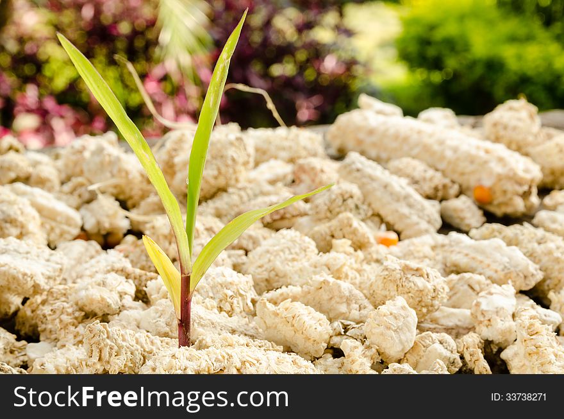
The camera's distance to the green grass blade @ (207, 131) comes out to 0.40 m.
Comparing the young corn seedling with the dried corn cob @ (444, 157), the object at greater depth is the dried corn cob.
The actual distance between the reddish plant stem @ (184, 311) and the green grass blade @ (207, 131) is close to 0.07 m.
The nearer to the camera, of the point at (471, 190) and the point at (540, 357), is the point at (540, 357).
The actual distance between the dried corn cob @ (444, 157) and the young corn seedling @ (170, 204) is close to 0.28 m.
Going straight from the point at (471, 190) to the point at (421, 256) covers 0.12 m.
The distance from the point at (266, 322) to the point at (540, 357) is 0.12 m.
